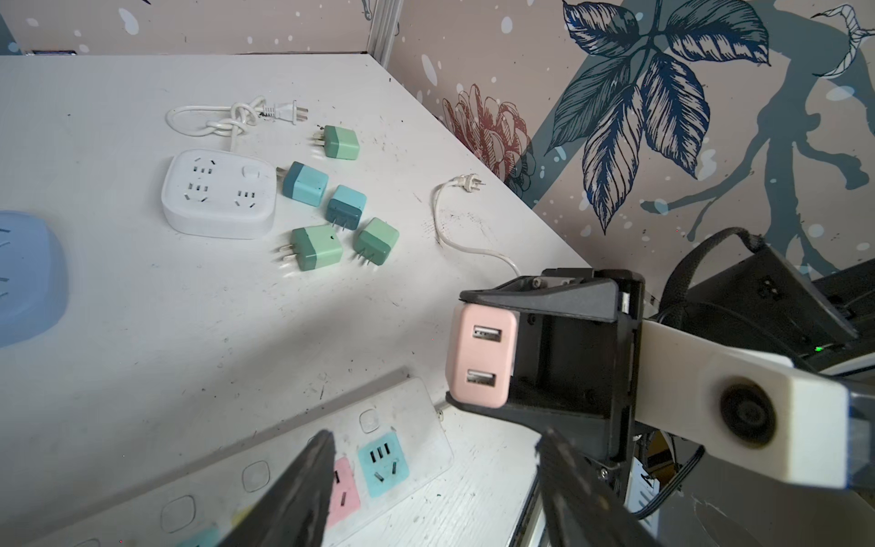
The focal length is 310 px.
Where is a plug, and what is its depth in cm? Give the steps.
Location: (479, 360)
Edges: (448, 350), (514, 361)
Span in the image = sqrt((514 - 448)**2 + (361 - 350)**2) = 67 px
Real span ~ 2.9 cm
Distance = focal length * real span / span in the image = 310 * 2.9 / 67 = 13.4 cm
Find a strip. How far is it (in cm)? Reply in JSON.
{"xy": [416, 416], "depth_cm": 27.7}
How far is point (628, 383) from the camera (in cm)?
16.4
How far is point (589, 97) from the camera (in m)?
0.526
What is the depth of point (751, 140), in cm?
43.4
